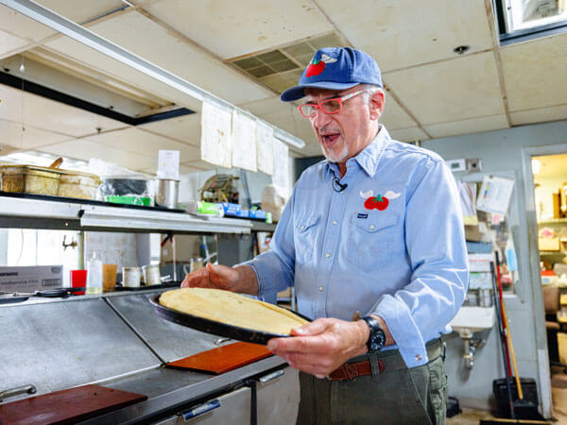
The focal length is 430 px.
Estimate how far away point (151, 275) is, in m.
2.791
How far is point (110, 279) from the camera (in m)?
2.545
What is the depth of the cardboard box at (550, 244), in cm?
704.3
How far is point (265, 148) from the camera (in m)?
3.210
